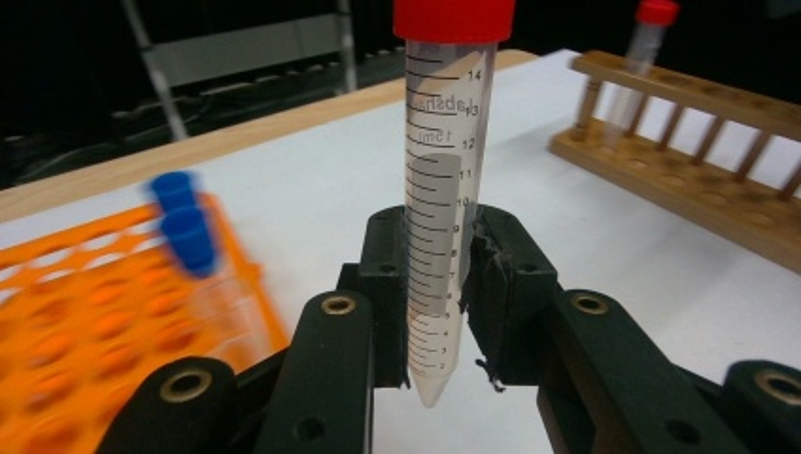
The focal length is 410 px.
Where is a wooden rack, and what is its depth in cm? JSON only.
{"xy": [747, 210], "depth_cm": 28.8}
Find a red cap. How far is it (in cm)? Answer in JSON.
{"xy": [431, 21], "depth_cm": 6.7}
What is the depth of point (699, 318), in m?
0.24
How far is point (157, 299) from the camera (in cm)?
19.1
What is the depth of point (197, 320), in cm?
18.1
